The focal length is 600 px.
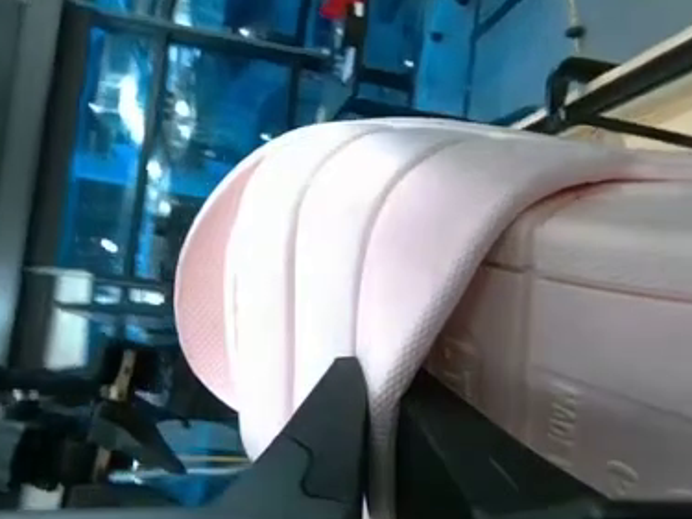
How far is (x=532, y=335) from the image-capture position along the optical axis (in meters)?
0.104

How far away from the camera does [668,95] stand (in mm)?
573

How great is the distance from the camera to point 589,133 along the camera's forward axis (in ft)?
2.255

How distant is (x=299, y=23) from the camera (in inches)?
158.83

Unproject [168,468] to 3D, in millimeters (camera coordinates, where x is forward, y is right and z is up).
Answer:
(456, -138, -163)

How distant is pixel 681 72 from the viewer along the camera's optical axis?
0.553 m

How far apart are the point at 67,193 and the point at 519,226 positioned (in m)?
3.874

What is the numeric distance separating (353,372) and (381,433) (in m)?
0.011

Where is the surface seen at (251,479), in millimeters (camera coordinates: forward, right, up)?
(63, -10, -23)

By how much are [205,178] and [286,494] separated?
3.904 m

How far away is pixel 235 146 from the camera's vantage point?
388.4cm

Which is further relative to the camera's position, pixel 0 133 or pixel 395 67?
pixel 395 67

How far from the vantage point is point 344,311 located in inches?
4.38

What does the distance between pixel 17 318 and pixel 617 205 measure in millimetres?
3830

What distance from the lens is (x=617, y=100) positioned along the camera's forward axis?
634 mm

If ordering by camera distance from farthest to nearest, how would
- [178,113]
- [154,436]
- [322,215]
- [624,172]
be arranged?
[178,113] > [154,436] > [322,215] > [624,172]

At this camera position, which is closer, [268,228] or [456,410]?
[456,410]

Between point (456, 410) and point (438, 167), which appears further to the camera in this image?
point (438, 167)

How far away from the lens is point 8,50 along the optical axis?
3395mm

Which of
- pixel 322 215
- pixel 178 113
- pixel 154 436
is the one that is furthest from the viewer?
pixel 178 113

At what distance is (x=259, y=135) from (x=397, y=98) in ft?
3.034

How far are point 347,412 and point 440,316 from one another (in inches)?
0.89

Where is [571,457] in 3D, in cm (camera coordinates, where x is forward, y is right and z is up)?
(10.1, 3.8, -3.3)
